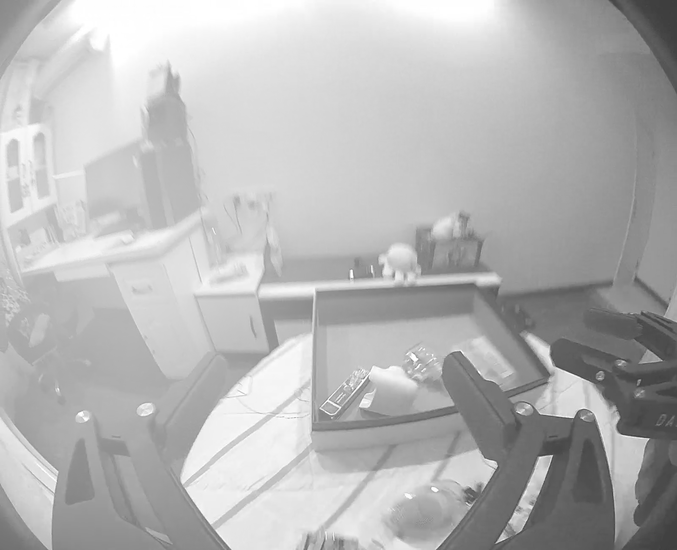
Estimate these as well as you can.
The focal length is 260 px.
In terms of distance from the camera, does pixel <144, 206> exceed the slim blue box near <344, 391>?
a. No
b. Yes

b. Yes

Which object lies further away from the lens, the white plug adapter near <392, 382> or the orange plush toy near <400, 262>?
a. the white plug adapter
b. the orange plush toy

b. the orange plush toy

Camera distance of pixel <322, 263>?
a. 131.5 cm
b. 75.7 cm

a. 131.5 cm

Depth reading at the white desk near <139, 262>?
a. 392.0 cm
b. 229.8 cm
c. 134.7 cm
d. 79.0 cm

d. 79.0 cm

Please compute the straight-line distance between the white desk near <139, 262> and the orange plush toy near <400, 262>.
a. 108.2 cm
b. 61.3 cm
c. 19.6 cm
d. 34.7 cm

a. 108.2 cm

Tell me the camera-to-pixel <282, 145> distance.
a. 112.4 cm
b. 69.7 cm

a. 112.4 cm

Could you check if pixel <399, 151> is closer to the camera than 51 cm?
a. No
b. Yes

a. No

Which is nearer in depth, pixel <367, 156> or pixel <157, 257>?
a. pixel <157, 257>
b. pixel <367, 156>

a. pixel <157, 257>

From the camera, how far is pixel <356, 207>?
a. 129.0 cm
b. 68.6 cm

a. 129.0 cm

